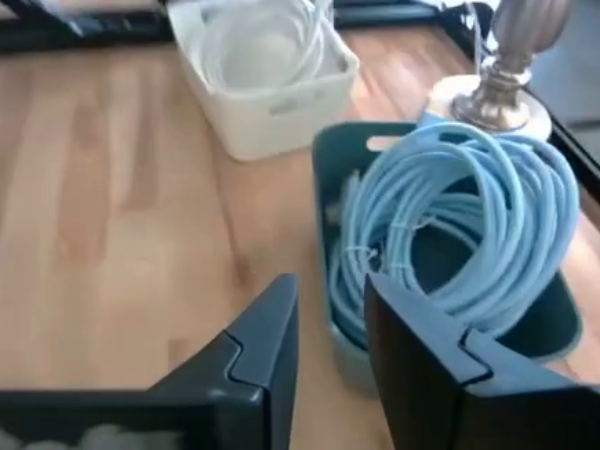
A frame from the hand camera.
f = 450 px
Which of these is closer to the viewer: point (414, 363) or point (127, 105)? point (414, 363)
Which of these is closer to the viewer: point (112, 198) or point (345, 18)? point (112, 198)
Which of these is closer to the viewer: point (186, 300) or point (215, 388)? point (215, 388)
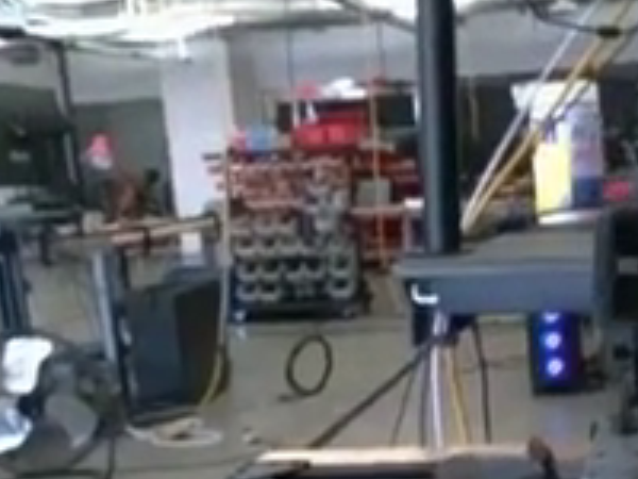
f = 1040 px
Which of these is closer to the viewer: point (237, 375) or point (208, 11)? point (237, 375)
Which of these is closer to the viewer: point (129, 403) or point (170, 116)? point (129, 403)
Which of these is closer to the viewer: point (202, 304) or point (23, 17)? point (202, 304)
